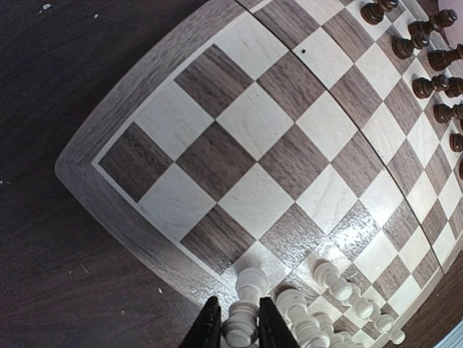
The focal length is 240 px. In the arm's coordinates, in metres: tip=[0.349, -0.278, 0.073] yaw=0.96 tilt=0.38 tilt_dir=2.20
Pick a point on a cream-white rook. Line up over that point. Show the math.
Cream-white rook: at (240, 326)
Where the gripper would land: (240, 307)
Offset right in the image ≈ -0.002 m
Offset up in the image ≈ 0.002 m
Image right, in the arm's axes = (cos(yaw), sin(yaw)) = (cos(0.96), sin(0.96)) = (0.574, 0.819)
Image up, in the arm's axes = (-sin(yaw), cos(yaw)) = (-0.819, 0.574)
Move = offset right × image right + offset up × image up = -0.002 × (0.574, 0.819) + 0.002 × (-0.819, 0.574) = (-0.003, 0.000) m
Goal = tip + move = (0.349, -0.278) + (-0.003, 0.000) = (0.346, -0.278) m
Length of the move = √((-0.003)² + 0.000²) = 0.003 m
Lined up already (within 0.02 m)? 0.003 < 0.02, so yes
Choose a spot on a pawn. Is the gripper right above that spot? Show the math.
Pawn: at (373, 11)
Where the gripper would land: (240, 307)
Offset right in the image ≈ 0.091 m
Offset up in the image ≈ 0.163 m
Image right, in the arm's axes = (cos(yaw), sin(yaw)) = (cos(0.96), sin(0.96)) = (0.574, 0.819)
Image up, in the arm's axes = (-sin(yaw), cos(yaw)) = (-0.819, 0.574)
Move = offset right × image right + offset up × image up = 0.091 × (0.574, 0.819) + 0.163 × (-0.819, 0.574) = (-0.081, 0.168) m
Goal = tip + move = (0.349, -0.278) + (-0.081, 0.168) = (0.268, -0.110) m
Length of the move = √((-0.081)² + 0.168²) = 0.187 m
Lined up (within 0.02 m)? 0.187 ≥ 0.02, so no
